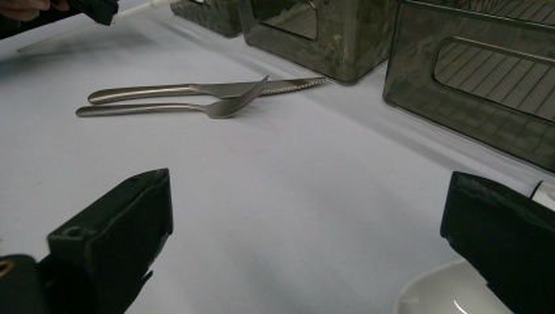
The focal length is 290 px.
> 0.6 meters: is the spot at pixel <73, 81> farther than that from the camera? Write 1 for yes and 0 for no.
0
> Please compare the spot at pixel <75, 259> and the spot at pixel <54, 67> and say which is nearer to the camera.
spot at pixel <75, 259>
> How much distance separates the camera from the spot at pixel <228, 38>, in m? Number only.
0.335
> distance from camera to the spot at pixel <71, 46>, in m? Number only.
0.386
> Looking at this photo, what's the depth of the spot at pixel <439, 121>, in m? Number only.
0.196
